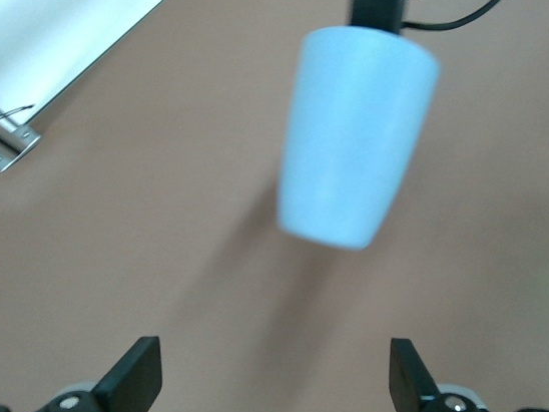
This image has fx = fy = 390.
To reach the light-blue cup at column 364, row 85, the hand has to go right.
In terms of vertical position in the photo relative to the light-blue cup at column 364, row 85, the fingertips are further down.
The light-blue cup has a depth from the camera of 9.8 inches.
